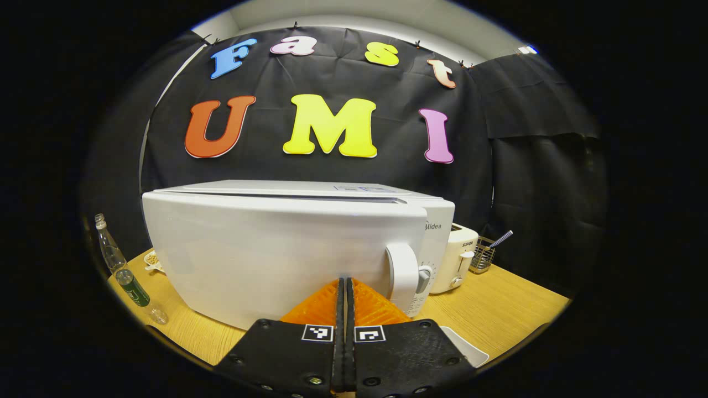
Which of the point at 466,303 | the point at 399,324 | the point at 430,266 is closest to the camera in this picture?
the point at 399,324

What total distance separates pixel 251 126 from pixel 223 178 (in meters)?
0.243

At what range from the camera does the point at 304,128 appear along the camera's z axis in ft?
1.896

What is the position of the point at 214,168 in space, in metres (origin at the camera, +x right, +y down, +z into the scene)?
(-0.514, -0.142, 0.497)

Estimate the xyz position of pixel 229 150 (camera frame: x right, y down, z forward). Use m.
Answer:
(-0.453, -0.214, 0.507)

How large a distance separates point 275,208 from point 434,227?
0.538 feet

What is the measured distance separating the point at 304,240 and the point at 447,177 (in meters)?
0.773

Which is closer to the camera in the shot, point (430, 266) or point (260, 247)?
point (260, 247)

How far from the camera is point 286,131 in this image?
56.0cm

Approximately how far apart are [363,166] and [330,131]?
19.5cm

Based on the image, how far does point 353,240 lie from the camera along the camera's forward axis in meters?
0.137

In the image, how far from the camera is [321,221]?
0.428 feet

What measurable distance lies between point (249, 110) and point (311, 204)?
658 mm

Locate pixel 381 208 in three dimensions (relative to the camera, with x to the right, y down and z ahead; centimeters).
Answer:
(2.3, 0.6, 14.1)

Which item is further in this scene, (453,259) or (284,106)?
(284,106)

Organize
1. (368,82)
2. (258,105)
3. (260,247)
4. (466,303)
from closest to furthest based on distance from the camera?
(260,247) < (466,303) < (258,105) < (368,82)

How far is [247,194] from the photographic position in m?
0.167

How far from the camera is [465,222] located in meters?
0.773

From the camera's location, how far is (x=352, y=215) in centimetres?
13.4

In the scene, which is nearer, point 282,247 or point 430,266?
point 282,247

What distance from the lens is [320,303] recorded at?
9.7cm

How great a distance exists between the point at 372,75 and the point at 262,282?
907 millimetres

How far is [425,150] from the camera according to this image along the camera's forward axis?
676 mm
